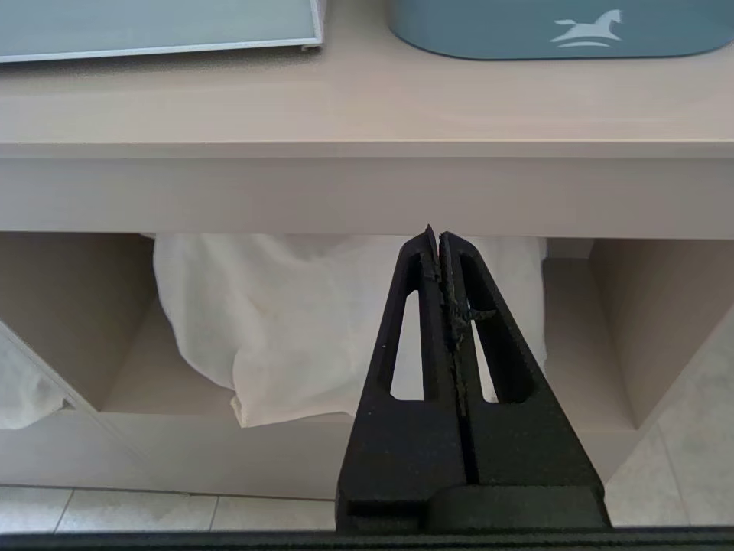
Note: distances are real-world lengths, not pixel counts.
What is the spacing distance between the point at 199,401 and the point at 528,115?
2.108 feet

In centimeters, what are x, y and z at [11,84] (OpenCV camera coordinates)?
(-30.7, -16.5, 45.1)

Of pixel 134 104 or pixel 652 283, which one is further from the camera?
pixel 652 283

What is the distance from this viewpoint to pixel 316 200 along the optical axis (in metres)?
0.407

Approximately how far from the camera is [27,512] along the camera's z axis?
42.88 inches

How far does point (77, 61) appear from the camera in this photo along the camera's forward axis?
47.3cm

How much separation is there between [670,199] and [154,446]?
2.801 ft

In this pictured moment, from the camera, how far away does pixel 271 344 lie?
71.6cm

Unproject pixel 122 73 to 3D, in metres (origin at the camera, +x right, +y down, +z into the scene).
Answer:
(-0.214, -0.178, 0.451)

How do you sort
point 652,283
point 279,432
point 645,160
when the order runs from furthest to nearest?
point 279,432
point 652,283
point 645,160

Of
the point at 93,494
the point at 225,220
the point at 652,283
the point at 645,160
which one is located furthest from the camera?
the point at 93,494

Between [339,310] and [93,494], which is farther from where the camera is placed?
[93,494]

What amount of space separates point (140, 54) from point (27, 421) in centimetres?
63.5

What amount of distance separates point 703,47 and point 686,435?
3.110 ft

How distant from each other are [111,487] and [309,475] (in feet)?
1.501

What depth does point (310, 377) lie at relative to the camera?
2.393ft

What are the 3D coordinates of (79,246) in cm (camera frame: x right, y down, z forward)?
(-40.7, -4.2, 73.4)

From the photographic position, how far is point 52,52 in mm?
444

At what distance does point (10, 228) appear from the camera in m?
0.473

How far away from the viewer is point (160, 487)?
104.3 cm

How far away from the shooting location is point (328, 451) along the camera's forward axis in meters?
0.827

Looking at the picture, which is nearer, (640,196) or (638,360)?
(640,196)

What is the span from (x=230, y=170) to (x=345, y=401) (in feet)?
1.438
